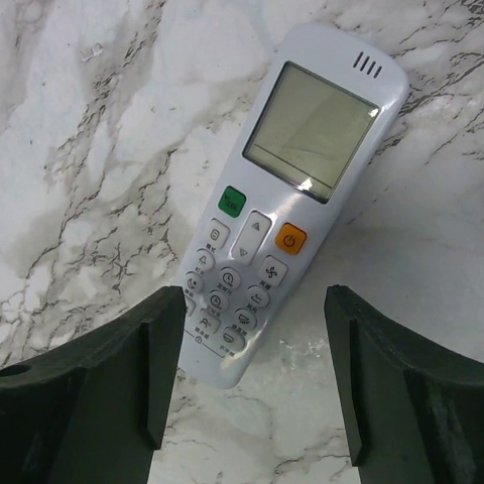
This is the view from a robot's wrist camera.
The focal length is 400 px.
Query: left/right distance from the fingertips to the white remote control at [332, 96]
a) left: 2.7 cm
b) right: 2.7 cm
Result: b
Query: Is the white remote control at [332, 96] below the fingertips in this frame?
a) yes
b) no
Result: b
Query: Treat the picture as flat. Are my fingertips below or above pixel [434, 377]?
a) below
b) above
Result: b
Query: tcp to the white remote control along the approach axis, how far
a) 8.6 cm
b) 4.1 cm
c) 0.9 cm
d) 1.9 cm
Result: b
